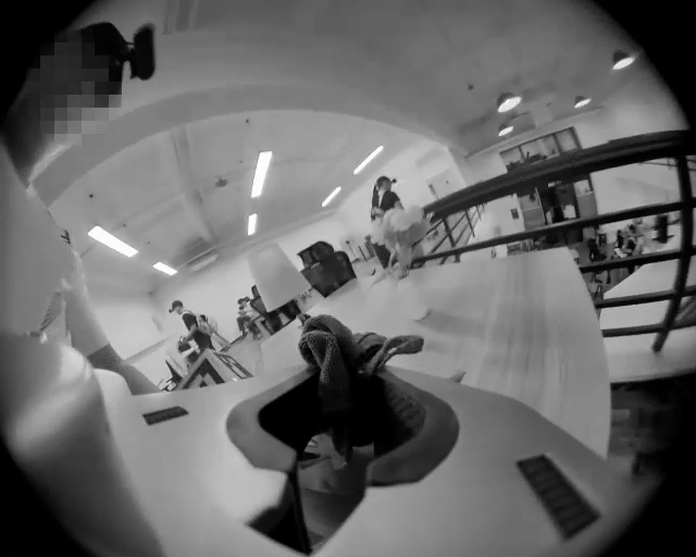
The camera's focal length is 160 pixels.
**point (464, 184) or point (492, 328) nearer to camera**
Point (492, 328).

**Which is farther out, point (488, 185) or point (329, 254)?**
Point (329, 254).

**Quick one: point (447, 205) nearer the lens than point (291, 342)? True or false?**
True.

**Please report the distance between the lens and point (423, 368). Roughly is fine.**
0.27 m.

